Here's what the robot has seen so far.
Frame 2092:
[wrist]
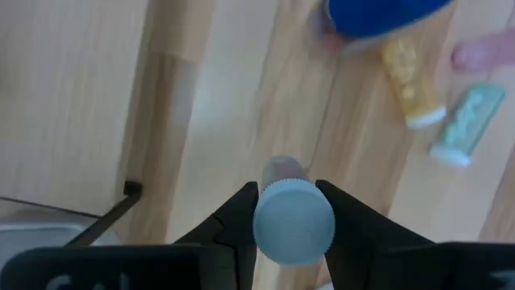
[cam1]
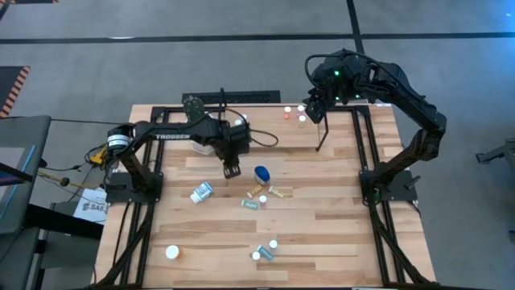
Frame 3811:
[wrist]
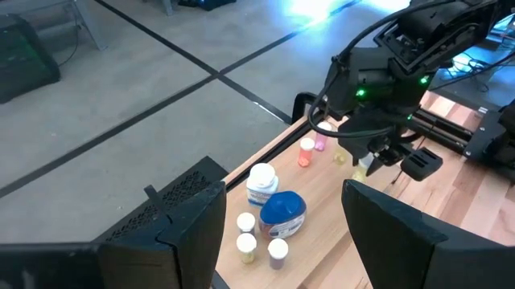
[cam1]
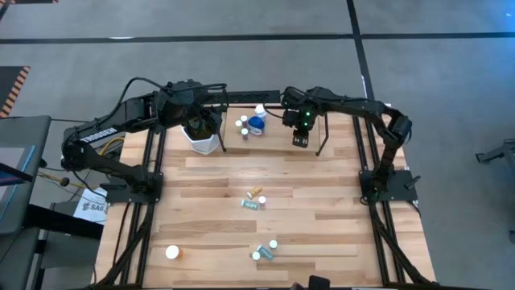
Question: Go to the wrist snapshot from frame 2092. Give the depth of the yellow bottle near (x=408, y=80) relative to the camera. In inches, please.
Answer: ~7.7 inches

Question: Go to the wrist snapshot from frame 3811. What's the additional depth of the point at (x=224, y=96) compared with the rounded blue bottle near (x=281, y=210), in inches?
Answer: ~67.7 inches

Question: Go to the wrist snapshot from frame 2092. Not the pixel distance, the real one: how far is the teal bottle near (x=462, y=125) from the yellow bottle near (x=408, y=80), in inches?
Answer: ~2.1 inches

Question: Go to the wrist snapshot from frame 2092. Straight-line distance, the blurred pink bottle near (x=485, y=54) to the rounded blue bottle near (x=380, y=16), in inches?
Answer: ~6.0 inches

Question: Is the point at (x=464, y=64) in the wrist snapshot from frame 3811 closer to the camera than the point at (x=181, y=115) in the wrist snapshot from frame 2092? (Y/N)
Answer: N

